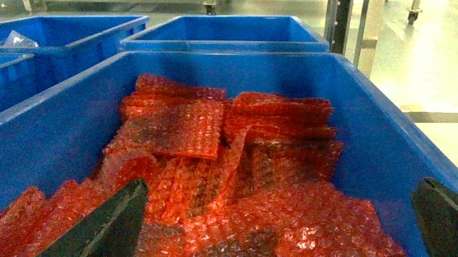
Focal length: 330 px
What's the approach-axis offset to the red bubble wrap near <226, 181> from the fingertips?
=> Around 16.4cm forward.
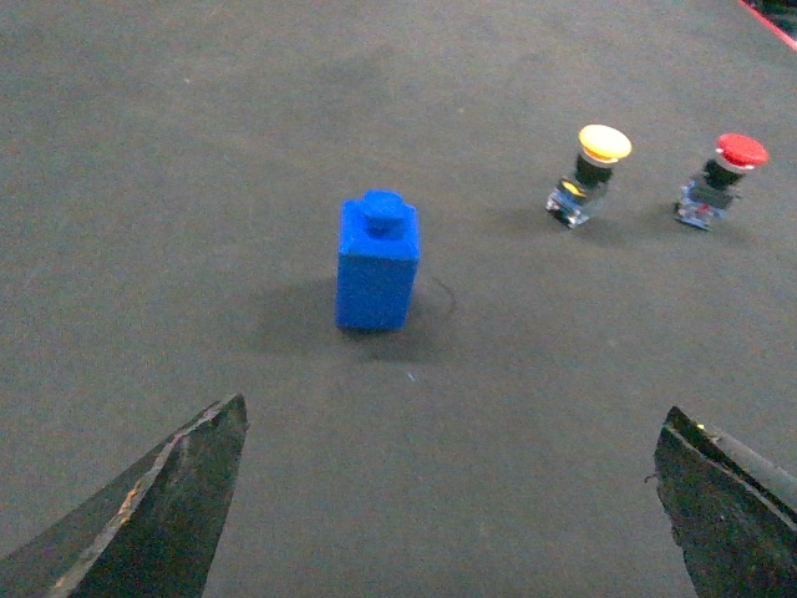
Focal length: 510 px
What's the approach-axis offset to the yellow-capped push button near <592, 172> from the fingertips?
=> Around 32.8cm forward.
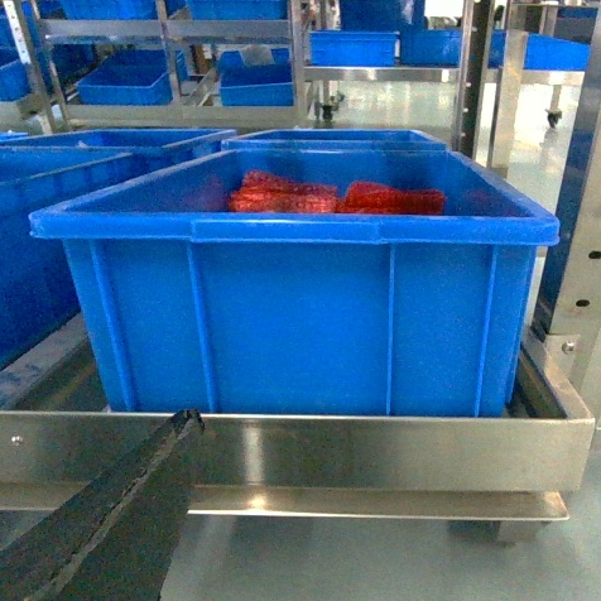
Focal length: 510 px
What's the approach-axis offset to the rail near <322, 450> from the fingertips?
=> Around 20.0cm forward.
